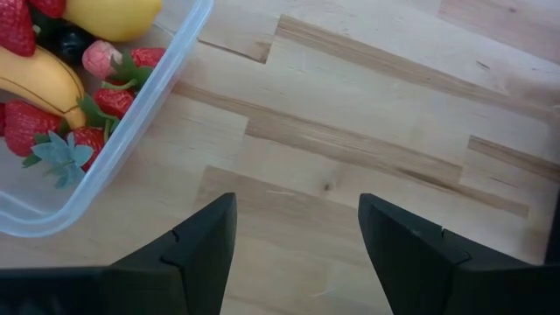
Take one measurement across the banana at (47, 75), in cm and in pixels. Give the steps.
Actual span ~ 3.1 cm
Edge pixels: (33, 103), (57, 59)
Apparent span = sqrt((57 - 33)**2 + (103 - 59)**2) = 50 px
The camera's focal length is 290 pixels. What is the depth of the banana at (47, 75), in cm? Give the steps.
Depth = focal length * actual span / apparent span = 290 * 3.1 / 50 = 18.0 cm
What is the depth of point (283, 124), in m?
0.22
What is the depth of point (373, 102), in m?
0.23
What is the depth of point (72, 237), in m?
0.20
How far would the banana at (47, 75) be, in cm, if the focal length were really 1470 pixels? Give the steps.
Depth = focal length * actual span / apparent span = 1470 * 3.1 / 50 = 91.1 cm
